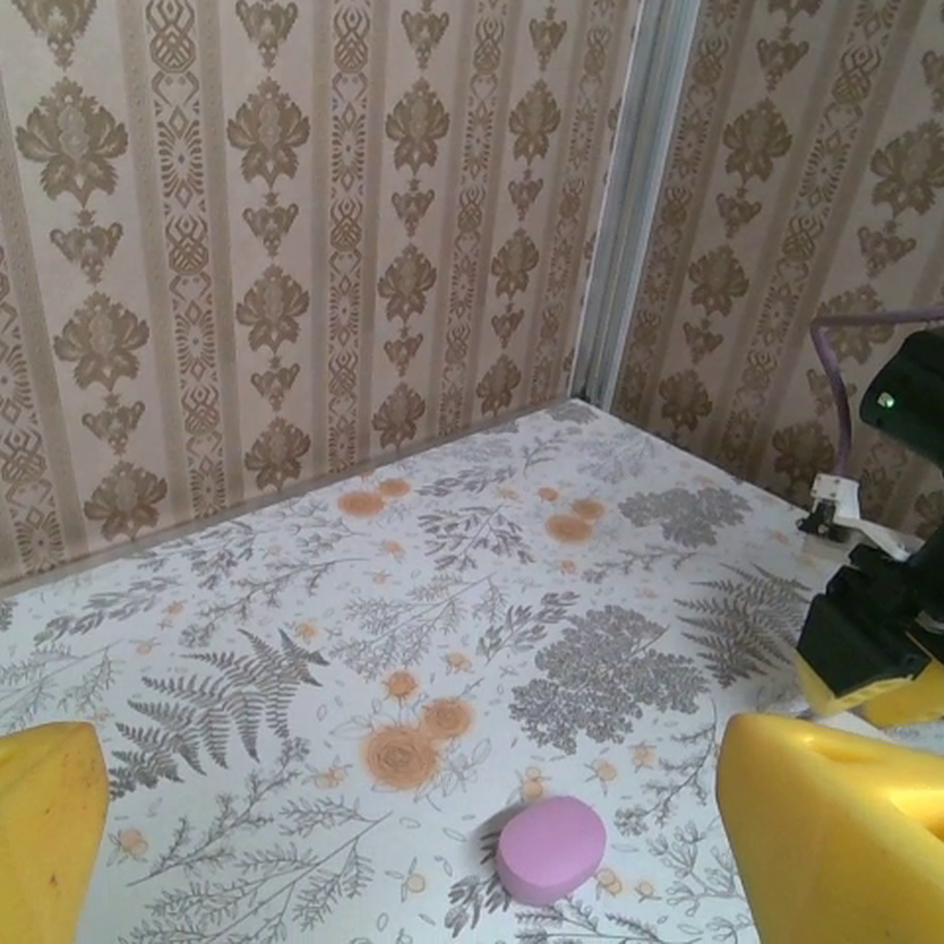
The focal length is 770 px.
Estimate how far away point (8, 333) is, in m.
0.51
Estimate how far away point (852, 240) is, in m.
0.68
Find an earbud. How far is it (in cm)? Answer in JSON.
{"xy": [551, 850], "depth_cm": 38.0}
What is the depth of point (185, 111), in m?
0.52
